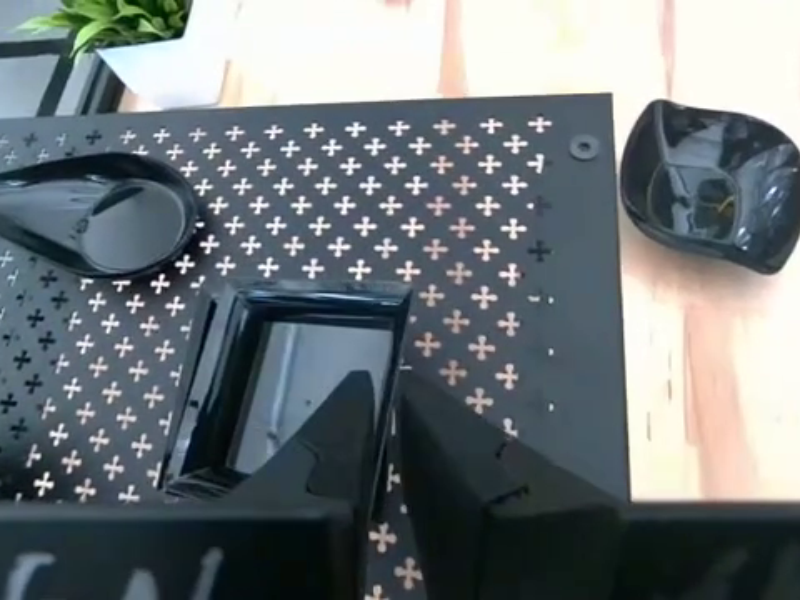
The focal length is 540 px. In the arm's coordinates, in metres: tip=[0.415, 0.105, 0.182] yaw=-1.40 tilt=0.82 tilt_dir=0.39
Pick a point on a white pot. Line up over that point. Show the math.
White pot: at (172, 72)
Going straight down, the gripper lands at: (415, 447)
Gap right in the image ≈ -0.155 m
Gap up in the image ≈ 0.272 m
Image right, in the arm's axes = (cos(yaw), sin(yaw)) = (cos(-1.40), sin(-1.40)) = (0.170, -0.985)
Image up, in the arm's axes = (-sin(yaw), cos(yaw)) = (0.985, 0.170)
Move = gap right × image right + gap up × image up = -0.155 × (0.170, -0.985) + 0.272 × (0.985, 0.170) = (0.242, 0.199) m
Goal = tip + move = (0.415, 0.105) + (0.242, 0.199) = (0.657, 0.304) m
Length of the move = √(0.242² + 0.199²) = 0.313 m
Lined up before the move (within 0.02 m)? 0.313 ≥ 0.02, so no
